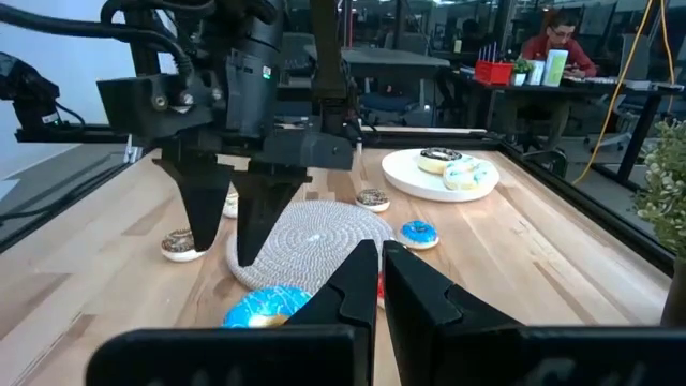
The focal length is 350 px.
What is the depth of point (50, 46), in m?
2.433
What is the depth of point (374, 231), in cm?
42.7
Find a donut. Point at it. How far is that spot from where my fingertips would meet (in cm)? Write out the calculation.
Where the fingertips would meet: pixel (383, 253), depth ≈ 10.9 cm
Donut: pixel (418, 236), depth ≈ 40.8 cm
Forward = object depth - fingertip depth = 40.8 - 10.9 = 29.9 cm
Right of the fingertips ≈ 7.0 cm
Down from the fingertips ≈ 3.0 cm
Distance = √(forward² + right² + down²) = √(29.9² + 7.0² + 3.0²) = 30.9 cm
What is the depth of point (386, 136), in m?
0.784
